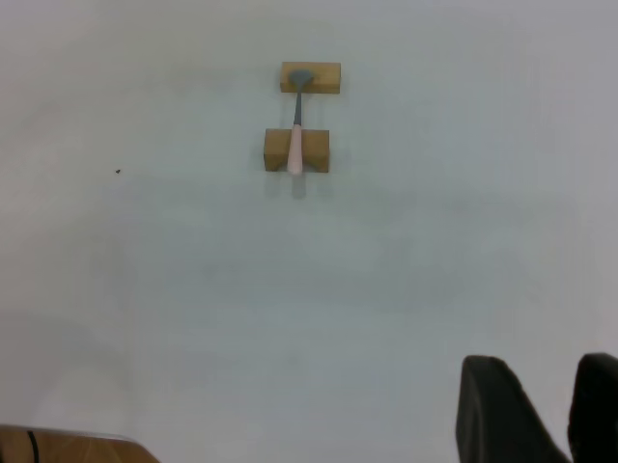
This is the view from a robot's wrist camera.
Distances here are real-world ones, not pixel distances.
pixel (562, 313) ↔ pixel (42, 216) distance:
46.0 cm.
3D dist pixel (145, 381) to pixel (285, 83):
32.2 cm.
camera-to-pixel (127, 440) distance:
44.4 cm.
